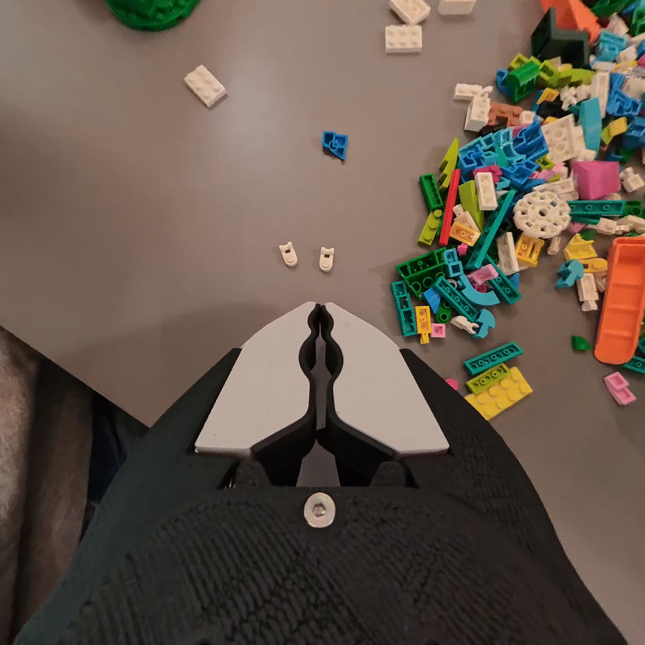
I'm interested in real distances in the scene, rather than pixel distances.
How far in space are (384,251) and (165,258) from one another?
13.6 cm

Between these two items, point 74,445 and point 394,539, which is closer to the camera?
point 394,539

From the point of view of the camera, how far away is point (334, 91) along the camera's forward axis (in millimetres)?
180

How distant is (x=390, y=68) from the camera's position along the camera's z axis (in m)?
0.18

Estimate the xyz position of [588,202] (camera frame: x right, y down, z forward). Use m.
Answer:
(0.152, -0.069, 0.155)

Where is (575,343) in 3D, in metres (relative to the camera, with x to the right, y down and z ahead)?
(0.147, 0.012, 0.157)

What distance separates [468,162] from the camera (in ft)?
0.54

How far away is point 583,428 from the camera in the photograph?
15.5 cm

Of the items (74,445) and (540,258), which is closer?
(540,258)

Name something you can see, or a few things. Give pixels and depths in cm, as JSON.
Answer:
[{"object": "white plate", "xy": [205, 85], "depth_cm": 17.7}, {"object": "blue wedge", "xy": [335, 143], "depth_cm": 17.1}, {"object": "grey table", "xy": [139, 209], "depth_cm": 17.2}]

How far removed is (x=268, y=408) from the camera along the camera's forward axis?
0.07 metres

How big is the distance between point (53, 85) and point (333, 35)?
0.19 m

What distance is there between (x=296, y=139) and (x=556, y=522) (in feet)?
0.90

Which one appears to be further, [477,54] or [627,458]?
[477,54]

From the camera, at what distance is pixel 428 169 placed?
0.17 meters

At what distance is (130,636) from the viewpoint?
37 millimetres

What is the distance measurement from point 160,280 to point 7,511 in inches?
6.94

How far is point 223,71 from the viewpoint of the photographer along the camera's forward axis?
0.18 m
